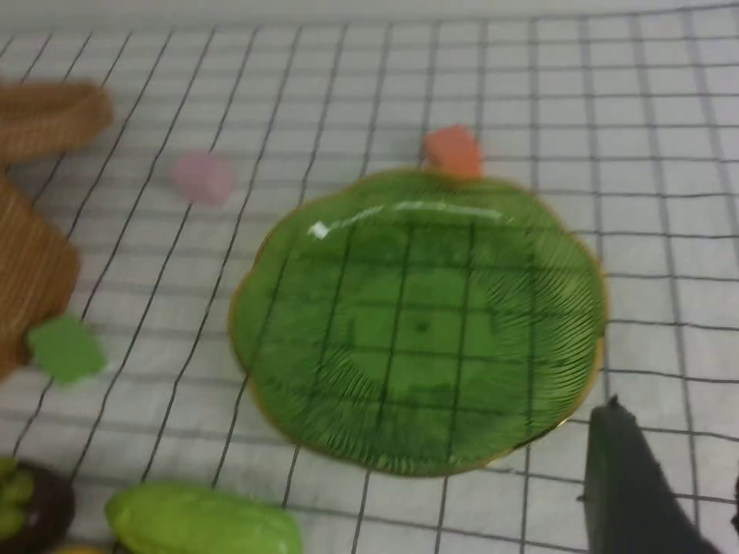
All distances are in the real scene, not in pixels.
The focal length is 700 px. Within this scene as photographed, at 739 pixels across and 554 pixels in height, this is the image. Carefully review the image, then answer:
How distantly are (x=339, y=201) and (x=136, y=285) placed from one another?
17.5cm

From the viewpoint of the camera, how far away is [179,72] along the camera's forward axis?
72.8cm

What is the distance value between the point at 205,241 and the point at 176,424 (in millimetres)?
161

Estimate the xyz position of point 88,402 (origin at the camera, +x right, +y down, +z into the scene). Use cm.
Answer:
(-19.7, 8.9, 50.7)

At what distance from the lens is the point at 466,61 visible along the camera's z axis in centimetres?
66.3

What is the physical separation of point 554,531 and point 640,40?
461 mm

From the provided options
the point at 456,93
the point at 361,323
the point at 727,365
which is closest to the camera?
the point at 727,365

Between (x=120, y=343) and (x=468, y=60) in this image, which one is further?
(x=468, y=60)

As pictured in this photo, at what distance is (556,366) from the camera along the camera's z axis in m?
0.447

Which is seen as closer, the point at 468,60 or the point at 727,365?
the point at 727,365

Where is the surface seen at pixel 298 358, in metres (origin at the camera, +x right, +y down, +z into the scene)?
(-0.050, 0.058, 0.493)

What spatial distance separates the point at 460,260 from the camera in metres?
0.522

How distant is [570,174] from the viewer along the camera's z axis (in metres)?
0.558

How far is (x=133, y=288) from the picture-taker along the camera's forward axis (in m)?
0.563

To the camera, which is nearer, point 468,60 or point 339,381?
point 339,381

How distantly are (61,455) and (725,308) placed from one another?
0.460 metres

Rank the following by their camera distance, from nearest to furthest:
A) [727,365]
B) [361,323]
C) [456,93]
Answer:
1. [727,365]
2. [361,323]
3. [456,93]

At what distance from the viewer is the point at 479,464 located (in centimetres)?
40.1

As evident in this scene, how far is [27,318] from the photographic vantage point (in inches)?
19.98

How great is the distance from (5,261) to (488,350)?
1.080 feet

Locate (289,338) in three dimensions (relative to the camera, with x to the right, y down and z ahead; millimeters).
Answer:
(-57, 44, 502)

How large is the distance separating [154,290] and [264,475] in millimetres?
188

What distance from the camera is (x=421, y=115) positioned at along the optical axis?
0.629m
